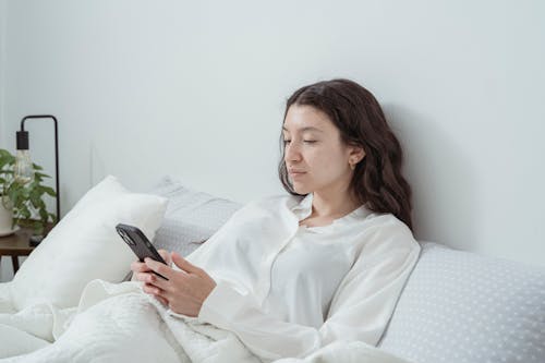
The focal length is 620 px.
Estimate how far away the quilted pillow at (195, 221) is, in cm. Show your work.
Edges: (150, 190), (228, 219)
Physical size: about 24.6 cm
Size in pixels = sqrt((228 - 150)^2 + (219 - 190)^2) = 83 px
Distance from the camera = focal length * physical size / size in pixels = 620 * 24.6 / 83 = 183.8 cm
